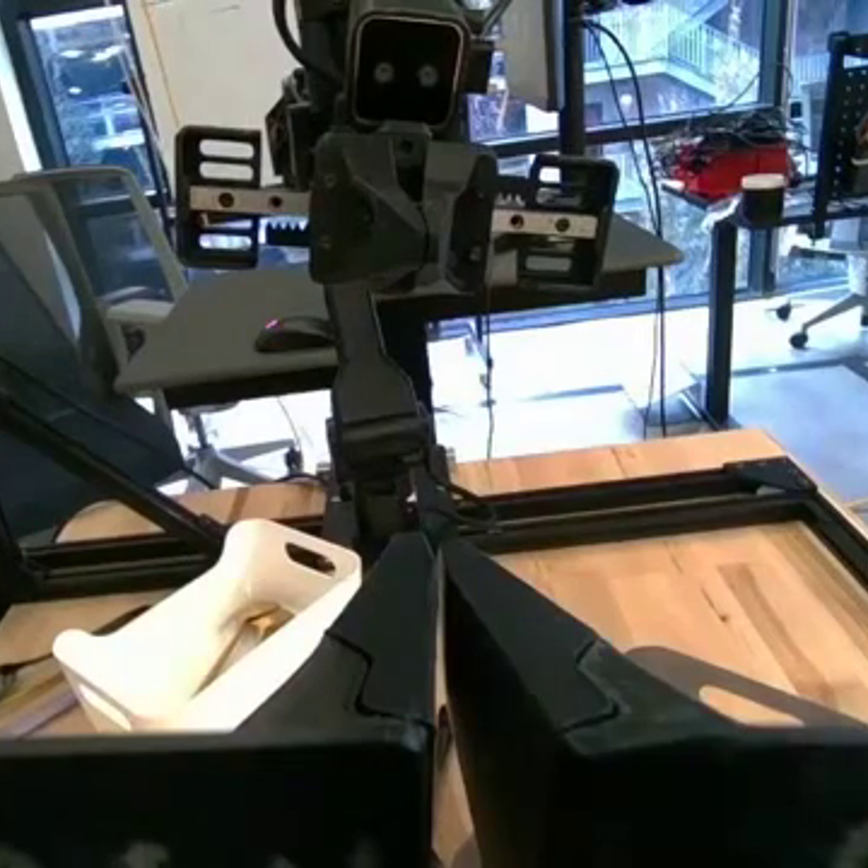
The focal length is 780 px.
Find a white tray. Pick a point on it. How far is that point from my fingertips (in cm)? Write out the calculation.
Where the fingertips would meet: pixel (452, 566), depth ≈ 10.9 cm
White tray: pixel (206, 632), depth ≈ 60.6 cm
Forward = object depth − fingertip depth = 60.6 − 10.9 = 49.7 cm
Right of the fingertips ≈ -14.3 cm
Down from the fingertips ≈ 13.7 cm
Distance = √(forward² + right² + down²) = √(49.7² + (-14.3)² + 13.7²) = 53.5 cm
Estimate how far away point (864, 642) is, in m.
0.544
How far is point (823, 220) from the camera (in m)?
2.084
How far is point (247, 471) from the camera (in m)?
2.437
